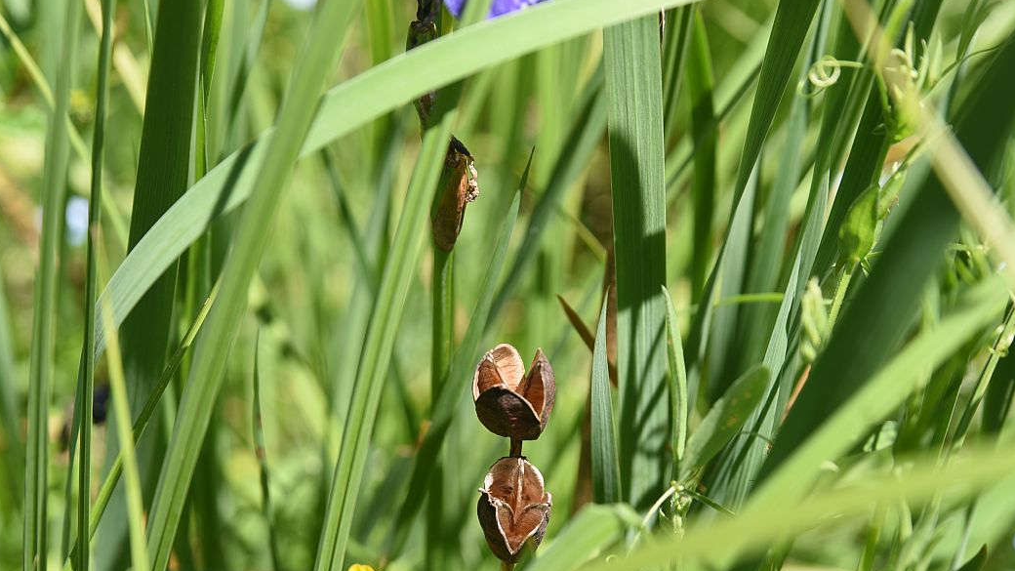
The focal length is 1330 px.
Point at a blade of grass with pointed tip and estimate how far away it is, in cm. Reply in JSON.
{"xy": [457, 379], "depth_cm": 40.7}
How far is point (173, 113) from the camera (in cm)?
33.7
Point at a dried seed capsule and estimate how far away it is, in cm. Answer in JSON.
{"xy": [453, 194], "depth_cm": 37.1}
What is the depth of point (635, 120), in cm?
36.1
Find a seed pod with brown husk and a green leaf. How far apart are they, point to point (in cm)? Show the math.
Seed pod with brown husk: pixel (513, 508), depth: about 36.5 cm
Green leaf: pixel (603, 422), depth: about 37.4 cm
Gap across the image: about 3.5 cm
Depth gap = 37.4 - 36.5 = 0.9 cm
Distance = sqrt(gap across the image^2 + depth gap^2) = sqrt(3.5^2 + 0.9^2) = 3.6 cm
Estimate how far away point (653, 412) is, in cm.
39.9
